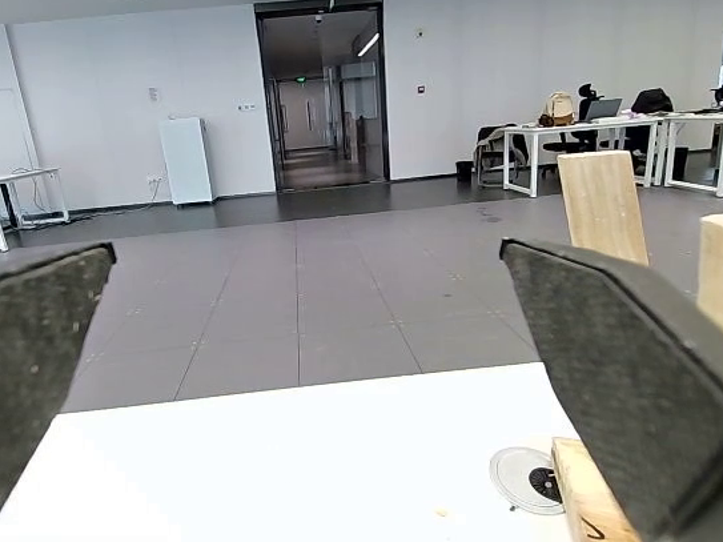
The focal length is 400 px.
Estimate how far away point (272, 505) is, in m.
0.303
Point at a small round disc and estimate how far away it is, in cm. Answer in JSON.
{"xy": [527, 481], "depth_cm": 30.9}
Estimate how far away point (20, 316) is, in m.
0.067
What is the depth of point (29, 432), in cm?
7.0
